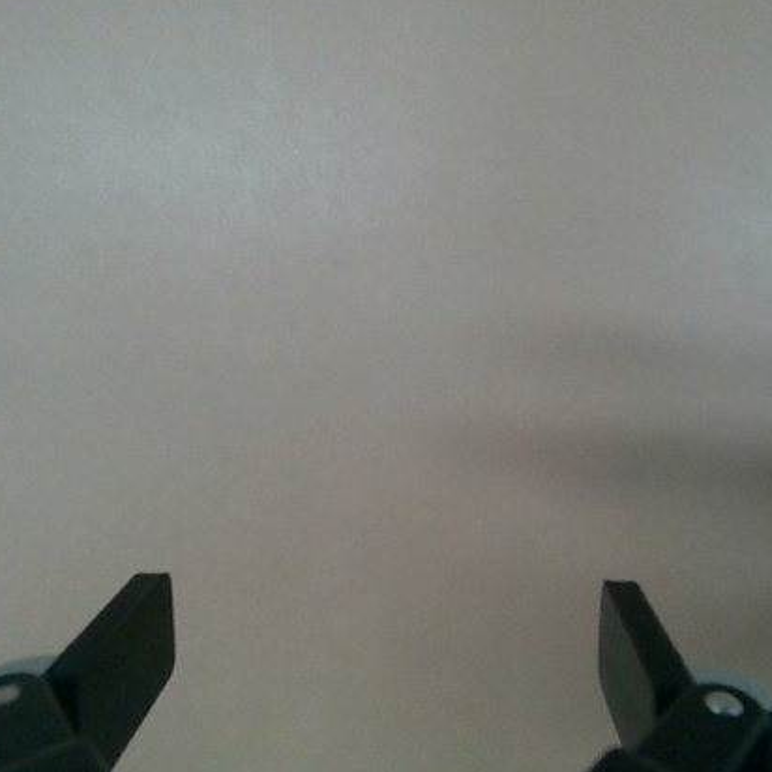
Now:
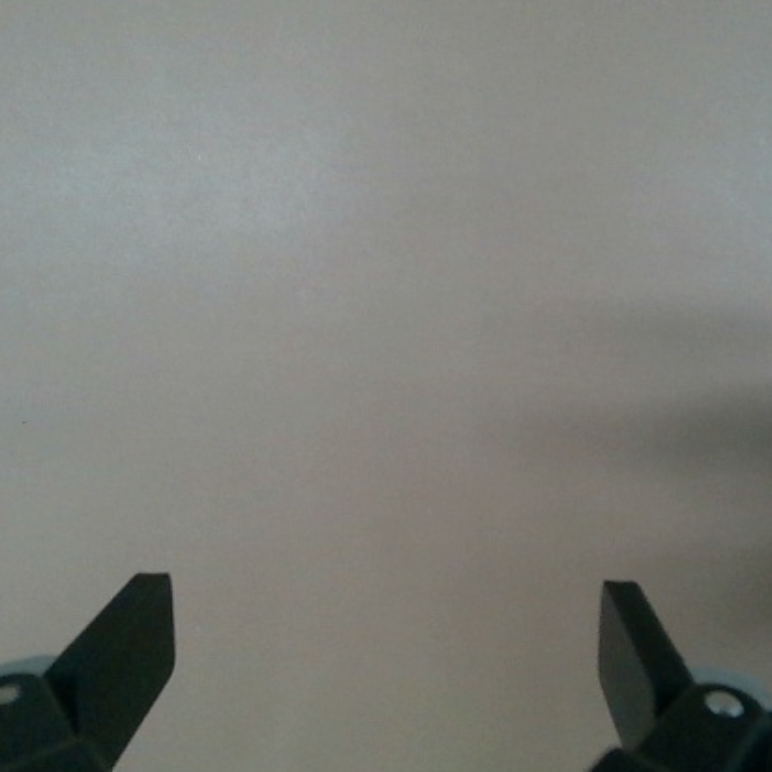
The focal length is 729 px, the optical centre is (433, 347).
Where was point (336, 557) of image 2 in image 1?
[367, 556]
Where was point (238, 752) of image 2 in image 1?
[246, 736]
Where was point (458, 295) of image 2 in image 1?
[520, 315]
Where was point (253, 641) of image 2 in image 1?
[275, 630]
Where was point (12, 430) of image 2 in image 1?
[61, 395]
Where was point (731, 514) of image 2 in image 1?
[754, 556]
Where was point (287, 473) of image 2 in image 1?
[330, 468]
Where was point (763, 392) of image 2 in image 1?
out of view
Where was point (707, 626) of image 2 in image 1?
[716, 661]
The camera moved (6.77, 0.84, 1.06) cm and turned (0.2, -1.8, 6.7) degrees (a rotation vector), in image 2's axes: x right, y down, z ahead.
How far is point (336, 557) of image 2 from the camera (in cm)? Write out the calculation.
Same point in image 1: (367, 556)
Lens distortion: small
Corrected for the turn = (367, 556) rotated by (-0.2, 1.8, -6.7) degrees = (415, 563)
Disparity in x = 415 - 336 = 79 px
Pixels from centre = 415 - 433 = -18 px
Depth = (focal length × move right - pixels from centre × move ahead) / disparity = (729 × 6.77 - (-18) × 1.06) / 79 = (4935.33 - (-19.08)) / 79 = 4954.41 / 79 = 62.7 cm
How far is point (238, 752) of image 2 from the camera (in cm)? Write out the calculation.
Same point in image 1: (246, 736)
Lens distortion: small
Corrected for the turn = (246, 736) rotated by (-0.2, 1.8, -6.7) degrees = (316, 754)
Disparity in x = 316 - 238 = 78 px
Pixels from centre = 316 - 433 = -117 px
Depth = (focal length × move right - pixels from centre × move ahead) / disparity = (729 × 6.77 - (-117) × 1.06) / 78 = (4935.33 - (-124.02)) / 78 = 5059.35 / 78 = 64.9 cm
